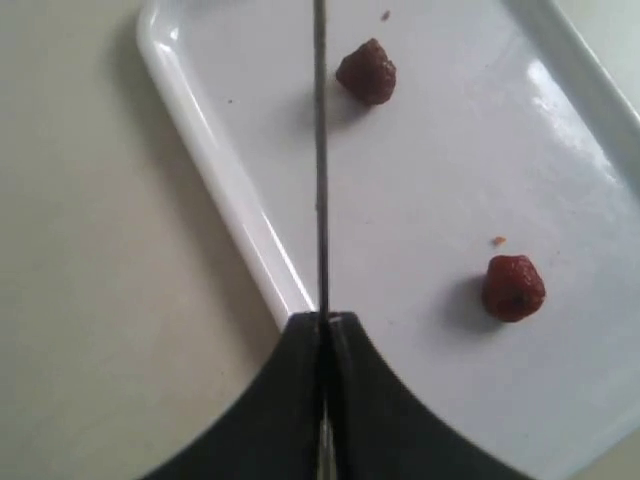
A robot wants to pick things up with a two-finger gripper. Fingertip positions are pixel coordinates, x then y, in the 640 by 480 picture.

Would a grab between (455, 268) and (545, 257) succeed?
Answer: Yes

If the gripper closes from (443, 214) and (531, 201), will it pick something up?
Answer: No

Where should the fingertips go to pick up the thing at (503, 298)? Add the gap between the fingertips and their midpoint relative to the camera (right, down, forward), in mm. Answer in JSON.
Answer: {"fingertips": [[458, 290], [555, 291]], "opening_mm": 41, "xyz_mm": [79, 30, 206]}

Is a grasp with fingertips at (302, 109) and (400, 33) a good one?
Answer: Yes

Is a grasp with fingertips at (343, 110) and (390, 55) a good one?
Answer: Yes

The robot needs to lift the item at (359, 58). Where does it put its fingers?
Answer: [[337, 112], [395, 54]]

